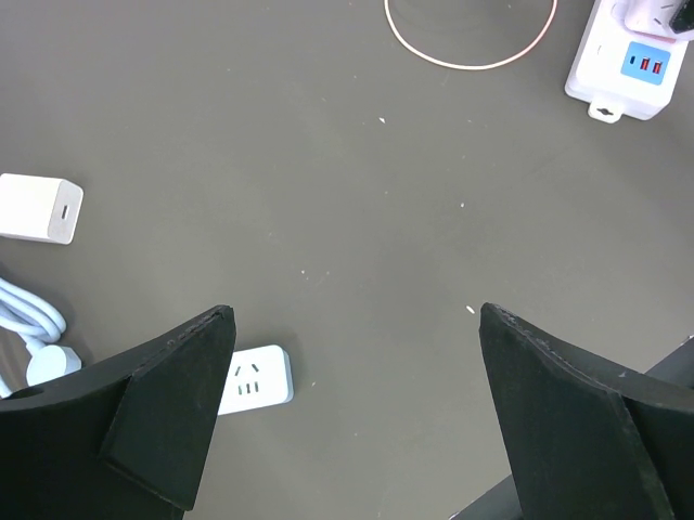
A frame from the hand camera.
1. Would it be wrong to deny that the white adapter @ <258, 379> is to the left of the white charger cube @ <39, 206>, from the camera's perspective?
No
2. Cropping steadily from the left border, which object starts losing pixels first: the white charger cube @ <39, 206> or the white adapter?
The white charger cube
